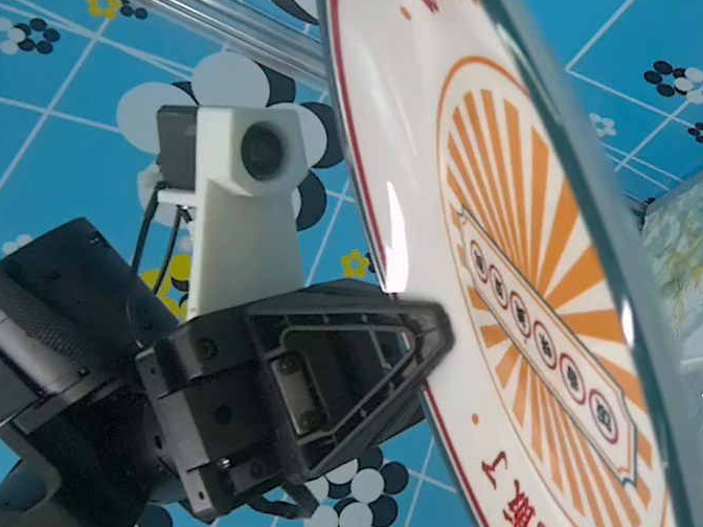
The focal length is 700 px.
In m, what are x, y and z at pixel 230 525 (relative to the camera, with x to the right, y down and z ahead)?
(-0.115, 0.262, 0.839)

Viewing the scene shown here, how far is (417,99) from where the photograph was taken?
0.214 meters

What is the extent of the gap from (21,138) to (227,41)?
222 mm

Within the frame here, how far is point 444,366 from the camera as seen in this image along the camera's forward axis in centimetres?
26.0

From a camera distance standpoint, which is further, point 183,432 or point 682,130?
point 682,130

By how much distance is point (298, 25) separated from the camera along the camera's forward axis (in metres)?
0.905

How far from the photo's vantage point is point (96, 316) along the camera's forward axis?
1.185 ft

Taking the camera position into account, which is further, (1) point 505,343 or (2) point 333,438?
(2) point 333,438

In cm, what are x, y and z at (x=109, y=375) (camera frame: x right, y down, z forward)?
(-9.4, 4.6, 36.0)

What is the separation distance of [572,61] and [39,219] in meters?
0.566

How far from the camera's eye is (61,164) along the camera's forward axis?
2.956 ft

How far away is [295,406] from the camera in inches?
11.55

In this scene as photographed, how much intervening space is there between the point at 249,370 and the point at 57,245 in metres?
0.109

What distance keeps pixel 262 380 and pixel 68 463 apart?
0.407ft

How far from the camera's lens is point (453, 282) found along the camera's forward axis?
0.808 ft

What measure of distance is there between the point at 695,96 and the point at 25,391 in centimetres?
61.6

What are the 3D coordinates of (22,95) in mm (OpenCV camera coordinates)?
(-306, -159, 910)

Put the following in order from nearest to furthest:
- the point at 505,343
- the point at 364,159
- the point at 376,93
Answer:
the point at 505,343
the point at 376,93
the point at 364,159

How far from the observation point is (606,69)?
28.25 inches

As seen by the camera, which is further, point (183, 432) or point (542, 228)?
point (183, 432)

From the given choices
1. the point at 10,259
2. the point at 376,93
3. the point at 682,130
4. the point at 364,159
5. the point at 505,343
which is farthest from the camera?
the point at 682,130

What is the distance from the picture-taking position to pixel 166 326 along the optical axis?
373 millimetres

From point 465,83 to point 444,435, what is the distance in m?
0.131
